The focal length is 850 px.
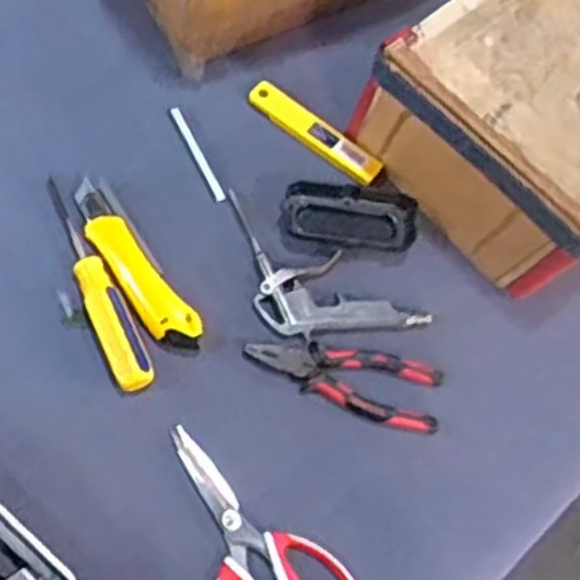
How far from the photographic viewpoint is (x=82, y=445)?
0.650 meters

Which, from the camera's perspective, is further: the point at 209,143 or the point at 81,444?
the point at 209,143

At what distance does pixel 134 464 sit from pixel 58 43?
40.7 cm

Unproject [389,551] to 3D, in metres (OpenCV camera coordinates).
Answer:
(0.071, 0.197, 0.687)

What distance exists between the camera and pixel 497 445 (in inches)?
28.65

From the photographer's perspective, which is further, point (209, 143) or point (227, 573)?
point (209, 143)

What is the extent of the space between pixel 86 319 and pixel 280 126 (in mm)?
257

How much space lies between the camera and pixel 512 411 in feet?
2.438

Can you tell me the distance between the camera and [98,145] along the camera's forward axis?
741mm

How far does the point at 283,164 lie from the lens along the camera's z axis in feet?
2.505

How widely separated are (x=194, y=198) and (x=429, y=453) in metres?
0.280

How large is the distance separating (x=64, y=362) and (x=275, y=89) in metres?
0.314

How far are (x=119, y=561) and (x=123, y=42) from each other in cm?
46.4

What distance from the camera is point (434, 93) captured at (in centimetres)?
67.0

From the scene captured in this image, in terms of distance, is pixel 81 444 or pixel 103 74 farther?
pixel 103 74

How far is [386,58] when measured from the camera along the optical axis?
0.680m

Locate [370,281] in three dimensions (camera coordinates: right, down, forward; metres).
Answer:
(0.064, -0.008, 0.738)

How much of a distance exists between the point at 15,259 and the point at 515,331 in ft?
1.379

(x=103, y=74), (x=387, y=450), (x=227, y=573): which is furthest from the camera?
(x=103, y=74)

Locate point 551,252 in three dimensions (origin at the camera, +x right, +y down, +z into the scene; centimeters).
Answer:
(19.1, -3.0, 68.9)

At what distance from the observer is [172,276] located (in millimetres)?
701

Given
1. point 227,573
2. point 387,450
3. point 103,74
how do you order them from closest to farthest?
point 227,573, point 387,450, point 103,74

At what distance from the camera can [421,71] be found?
670 millimetres
